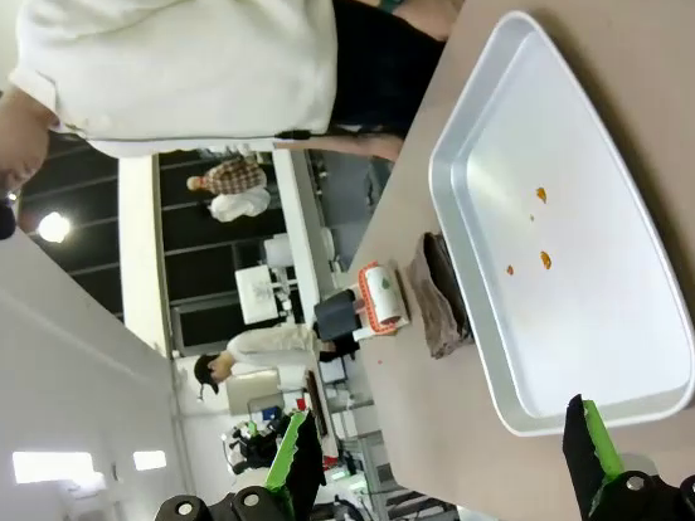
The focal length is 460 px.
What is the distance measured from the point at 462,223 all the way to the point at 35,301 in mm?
3022

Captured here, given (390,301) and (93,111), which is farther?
(390,301)

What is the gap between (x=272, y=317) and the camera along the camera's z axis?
5199 mm

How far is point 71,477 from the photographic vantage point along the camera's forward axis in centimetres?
242.2

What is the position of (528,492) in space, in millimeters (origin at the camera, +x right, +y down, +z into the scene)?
(221, 282, 481)

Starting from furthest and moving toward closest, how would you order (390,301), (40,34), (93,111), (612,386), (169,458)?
(169,458), (390,301), (93,111), (40,34), (612,386)

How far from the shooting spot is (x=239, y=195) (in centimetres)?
552.3

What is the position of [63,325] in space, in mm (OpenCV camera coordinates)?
(-2123, 462, 2960)

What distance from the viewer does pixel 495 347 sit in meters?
0.507

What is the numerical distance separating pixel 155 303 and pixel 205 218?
1335 millimetres

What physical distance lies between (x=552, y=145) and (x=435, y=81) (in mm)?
249

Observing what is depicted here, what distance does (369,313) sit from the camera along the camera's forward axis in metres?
0.834

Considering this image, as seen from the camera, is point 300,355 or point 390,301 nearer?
point 390,301

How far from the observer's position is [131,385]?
163.67 inches

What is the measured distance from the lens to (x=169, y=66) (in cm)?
58.5

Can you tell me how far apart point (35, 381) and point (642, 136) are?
3119 millimetres

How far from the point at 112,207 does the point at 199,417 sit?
2.974 metres

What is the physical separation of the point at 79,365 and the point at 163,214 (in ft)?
10.223

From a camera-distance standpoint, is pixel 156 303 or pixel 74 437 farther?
pixel 156 303

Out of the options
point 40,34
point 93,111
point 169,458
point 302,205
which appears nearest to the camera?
point 40,34

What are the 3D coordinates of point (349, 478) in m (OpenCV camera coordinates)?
(0.009, 1.195, 2.325)

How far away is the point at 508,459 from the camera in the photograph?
0.526 m

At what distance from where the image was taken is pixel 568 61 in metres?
0.324
